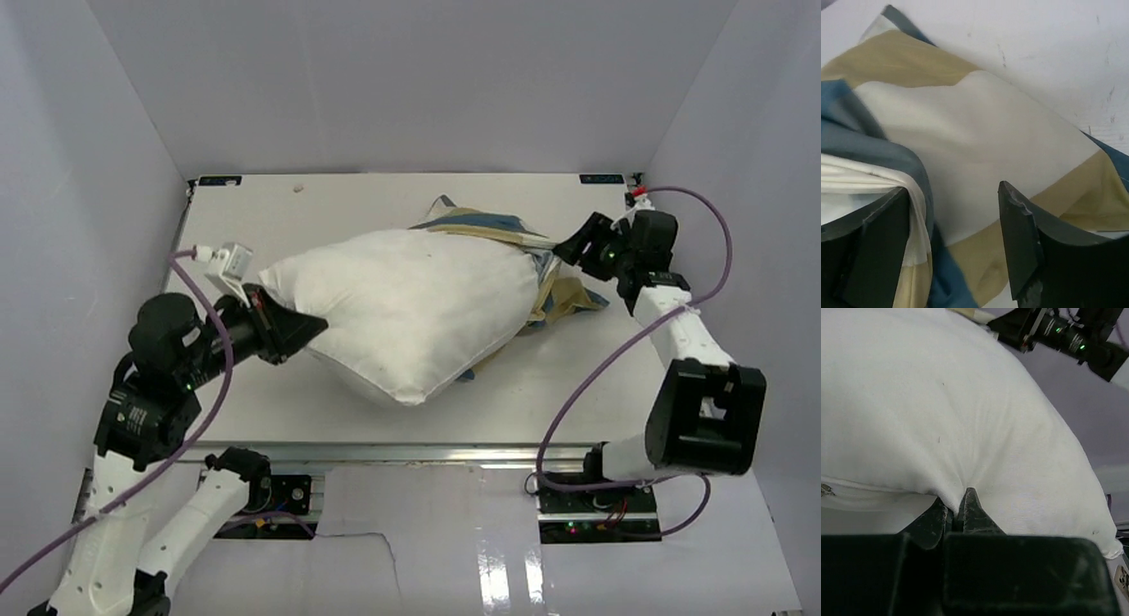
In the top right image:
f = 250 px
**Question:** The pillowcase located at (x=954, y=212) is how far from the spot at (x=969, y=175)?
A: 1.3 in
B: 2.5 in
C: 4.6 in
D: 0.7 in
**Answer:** A

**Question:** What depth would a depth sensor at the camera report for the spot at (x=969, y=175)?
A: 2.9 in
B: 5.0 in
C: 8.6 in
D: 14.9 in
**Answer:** C

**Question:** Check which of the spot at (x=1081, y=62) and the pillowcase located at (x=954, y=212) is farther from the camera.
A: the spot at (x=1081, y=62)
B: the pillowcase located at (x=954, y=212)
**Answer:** A

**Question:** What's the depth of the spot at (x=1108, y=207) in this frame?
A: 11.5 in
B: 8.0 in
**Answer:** B

